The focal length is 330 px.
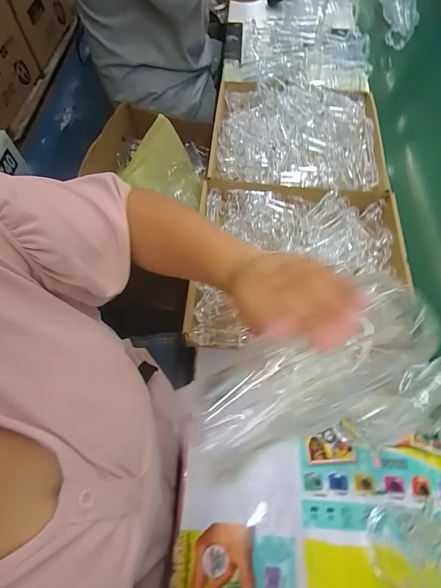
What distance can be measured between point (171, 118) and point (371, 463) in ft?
2.770

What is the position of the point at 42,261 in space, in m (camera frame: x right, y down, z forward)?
(-0.140, -0.027, 0.261)

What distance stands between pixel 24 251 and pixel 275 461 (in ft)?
1.230

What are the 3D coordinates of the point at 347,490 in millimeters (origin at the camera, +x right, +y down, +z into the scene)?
(156, 239, 420)

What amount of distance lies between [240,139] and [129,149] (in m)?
0.426

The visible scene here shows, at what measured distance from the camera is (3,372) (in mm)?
232

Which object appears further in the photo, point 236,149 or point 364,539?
point 236,149

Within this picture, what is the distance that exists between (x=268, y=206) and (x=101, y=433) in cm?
38.7

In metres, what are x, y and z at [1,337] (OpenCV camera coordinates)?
(-0.152, 0.030, 0.234)

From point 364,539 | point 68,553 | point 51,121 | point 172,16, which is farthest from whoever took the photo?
point 51,121

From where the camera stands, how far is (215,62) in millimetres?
987

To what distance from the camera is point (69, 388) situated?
273 mm

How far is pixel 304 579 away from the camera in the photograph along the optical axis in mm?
390

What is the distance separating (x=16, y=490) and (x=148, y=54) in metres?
0.920

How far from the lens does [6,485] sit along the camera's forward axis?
0.229m

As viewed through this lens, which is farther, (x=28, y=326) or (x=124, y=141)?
(x=124, y=141)

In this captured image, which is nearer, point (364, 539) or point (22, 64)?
point (364, 539)

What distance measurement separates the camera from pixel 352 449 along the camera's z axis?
43.9cm

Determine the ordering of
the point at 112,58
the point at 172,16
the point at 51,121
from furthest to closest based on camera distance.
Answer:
1. the point at 51,121
2. the point at 112,58
3. the point at 172,16

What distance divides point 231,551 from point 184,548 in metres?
0.054

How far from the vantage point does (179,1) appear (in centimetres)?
65.7

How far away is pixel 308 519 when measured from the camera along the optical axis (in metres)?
0.408

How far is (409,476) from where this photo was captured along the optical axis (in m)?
0.427
